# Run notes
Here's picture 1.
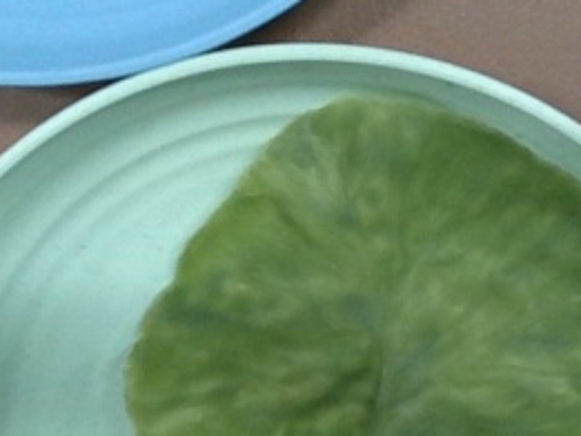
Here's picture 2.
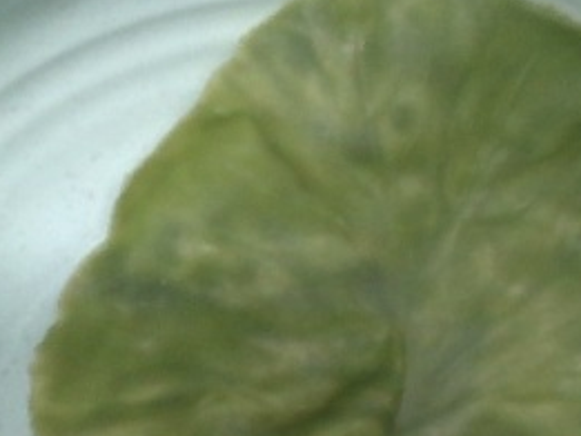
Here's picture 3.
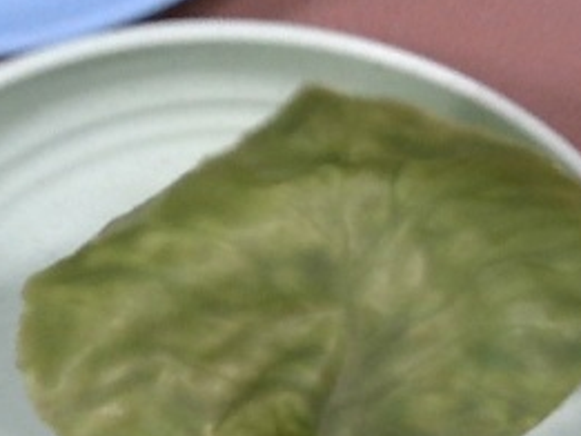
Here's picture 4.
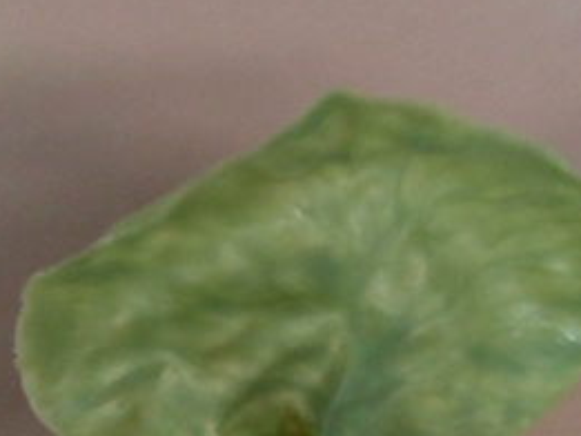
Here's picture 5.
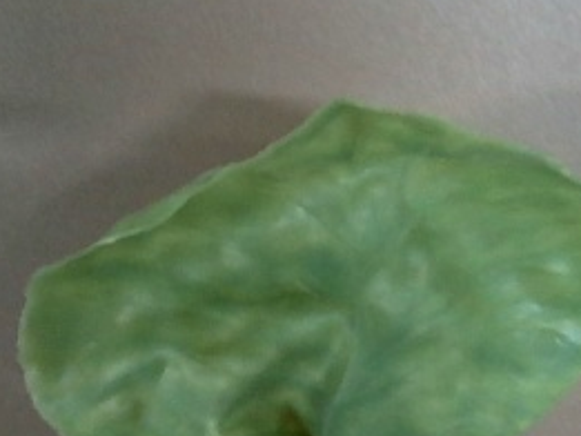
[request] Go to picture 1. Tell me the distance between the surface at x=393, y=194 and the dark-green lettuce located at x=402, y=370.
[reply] A straight line from the surface at x=393, y=194 to the dark-green lettuce located at x=402, y=370 would be 4.0 centimetres long.
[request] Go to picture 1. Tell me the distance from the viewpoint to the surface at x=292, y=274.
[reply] The surface at x=292, y=274 sits 19.3 centimetres from the camera.
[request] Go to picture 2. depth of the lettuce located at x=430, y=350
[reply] The z-distance from the camera to the lettuce located at x=430, y=350 is 13.4 centimetres.
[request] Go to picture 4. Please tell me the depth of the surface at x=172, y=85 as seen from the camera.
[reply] The camera is separated from the surface at x=172, y=85 by 31.8 centimetres.
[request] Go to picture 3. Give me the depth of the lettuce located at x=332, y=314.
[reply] The lettuce located at x=332, y=314 lies at roughly 17.0 centimetres from the camera.
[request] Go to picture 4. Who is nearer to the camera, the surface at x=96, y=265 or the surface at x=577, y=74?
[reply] Of the surface at x=96, y=265 and the surface at x=577, y=74, the one in front from the camera's view is the surface at x=96, y=265.
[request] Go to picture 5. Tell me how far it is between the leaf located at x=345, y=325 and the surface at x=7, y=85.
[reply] The leaf located at x=345, y=325 and the surface at x=7, y=85 are 7.5 centimetres apart.
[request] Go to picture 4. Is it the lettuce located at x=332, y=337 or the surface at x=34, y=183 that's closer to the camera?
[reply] When the lettuce located at x=332, y=337 and the surface at x=34, y=183 are compared by distance to the camera, the closer is the lettuce located at x=332, y=337.
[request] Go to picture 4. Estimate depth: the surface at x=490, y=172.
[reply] Along the camera's viewing axis, the surface at x=490, y=172 is 14.2 centimetres out.
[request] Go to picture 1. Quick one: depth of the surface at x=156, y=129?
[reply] The distance from the camera to the surface at x=156, y=129 is 18.5 centimetres.
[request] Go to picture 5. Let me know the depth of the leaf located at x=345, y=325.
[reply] The z-distance from the camera to the leaf located at x=345, y=325 is 15.4 centimetres.
